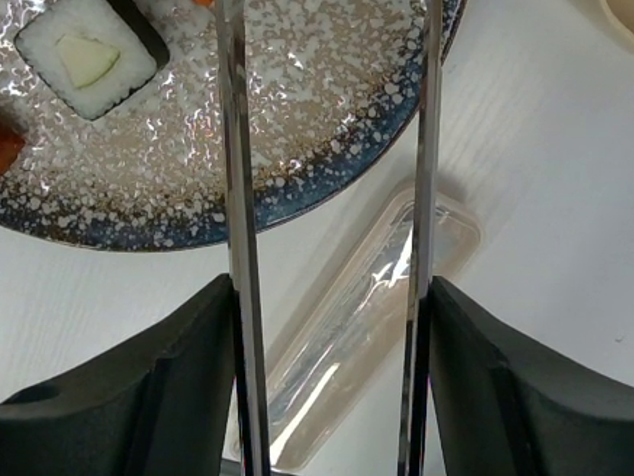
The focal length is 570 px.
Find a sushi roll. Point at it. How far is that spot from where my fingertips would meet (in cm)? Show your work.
Where the fingertips would meet: at (329, 286), depth ≈ 14.9 cm
Sushi roll: at (93, 47), depth ≈ 20.8 cm
Forward = object depth - fingertip depth = 20.8 - 14.9 = 5.9 cm
Right of the fingertips ≈ -8.8 cm
Down from the fingertips ≈ -8.0 cm
Distance = √(forward² + right² + down²) = √(5.9² + (-8.8)² + (-8.0)²) = 13.3 cm
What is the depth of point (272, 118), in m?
0.252
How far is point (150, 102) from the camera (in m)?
0.243
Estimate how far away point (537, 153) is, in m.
0.280
